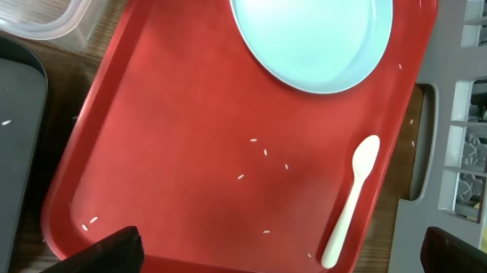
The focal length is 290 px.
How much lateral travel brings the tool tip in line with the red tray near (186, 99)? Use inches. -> left 3.3 inches
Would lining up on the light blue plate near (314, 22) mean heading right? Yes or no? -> yes
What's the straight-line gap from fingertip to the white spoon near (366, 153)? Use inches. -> around 10.0 inches
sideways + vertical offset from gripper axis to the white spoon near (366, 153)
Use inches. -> right 3.7 inches, then down 3.5 inches
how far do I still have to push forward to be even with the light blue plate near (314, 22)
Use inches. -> around 9.8 inches
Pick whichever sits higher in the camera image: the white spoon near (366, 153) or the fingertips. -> the white spoon near (366, 153)
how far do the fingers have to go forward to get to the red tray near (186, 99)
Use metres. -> around 0.167 metres
